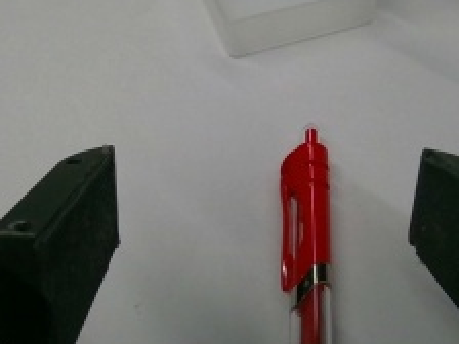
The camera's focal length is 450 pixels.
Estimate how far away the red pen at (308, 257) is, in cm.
14.1
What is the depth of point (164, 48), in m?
0.207
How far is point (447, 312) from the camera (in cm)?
12.6
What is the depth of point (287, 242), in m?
0.138
